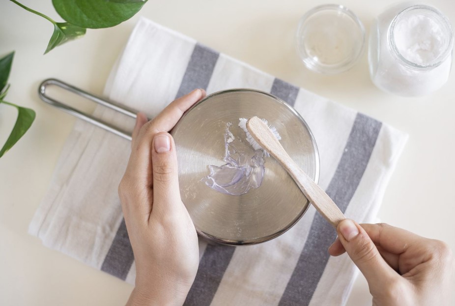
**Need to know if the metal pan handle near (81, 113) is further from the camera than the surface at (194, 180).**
Yes.

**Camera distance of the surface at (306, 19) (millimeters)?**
577 mm or so.

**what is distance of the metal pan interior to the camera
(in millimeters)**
Depth: 485 mm.

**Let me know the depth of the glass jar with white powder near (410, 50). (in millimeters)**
I'd say 513 mm.

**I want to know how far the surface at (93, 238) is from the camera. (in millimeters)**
Estimated at 567 mm.

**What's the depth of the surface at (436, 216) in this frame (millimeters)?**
563 mm, roughly.

